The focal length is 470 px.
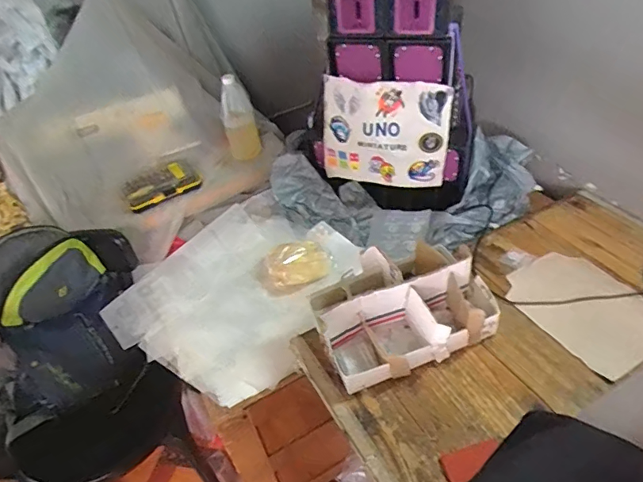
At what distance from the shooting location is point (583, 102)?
1.266 meters

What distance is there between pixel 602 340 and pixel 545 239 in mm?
304

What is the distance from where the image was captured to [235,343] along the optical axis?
101.0cm

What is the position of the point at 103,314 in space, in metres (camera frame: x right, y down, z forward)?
(-0.505, 0.170, 1.093)

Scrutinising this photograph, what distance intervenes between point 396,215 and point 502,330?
42.7cm

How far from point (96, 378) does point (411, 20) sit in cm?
103.6

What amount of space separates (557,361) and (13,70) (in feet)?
4.420

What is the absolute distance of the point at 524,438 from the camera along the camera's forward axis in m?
0.600

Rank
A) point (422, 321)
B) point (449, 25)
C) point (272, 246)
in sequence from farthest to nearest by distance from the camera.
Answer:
point (272, 246)
point (449, 25)
point (422, 321)

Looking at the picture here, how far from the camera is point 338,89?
3.364 ft

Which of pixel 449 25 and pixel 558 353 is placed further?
pixel 449 25

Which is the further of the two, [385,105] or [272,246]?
[272,246]

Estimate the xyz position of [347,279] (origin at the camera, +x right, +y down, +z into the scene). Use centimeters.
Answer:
(5.1, 7.5, 92.7)

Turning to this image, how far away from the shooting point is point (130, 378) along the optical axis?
1.093m

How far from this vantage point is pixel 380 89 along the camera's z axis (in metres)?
0.991

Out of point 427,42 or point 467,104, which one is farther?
point 467,104

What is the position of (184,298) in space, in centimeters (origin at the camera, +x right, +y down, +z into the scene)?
(-31.7, 13.3, 109.1)

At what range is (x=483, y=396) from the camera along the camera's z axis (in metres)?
0.773

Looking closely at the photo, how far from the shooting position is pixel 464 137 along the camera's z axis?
1086mm

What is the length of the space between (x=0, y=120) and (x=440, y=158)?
107.1cm

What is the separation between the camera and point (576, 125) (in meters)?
1.292

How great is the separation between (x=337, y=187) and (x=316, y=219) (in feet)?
0.325

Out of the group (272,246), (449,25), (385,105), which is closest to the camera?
(449,25)
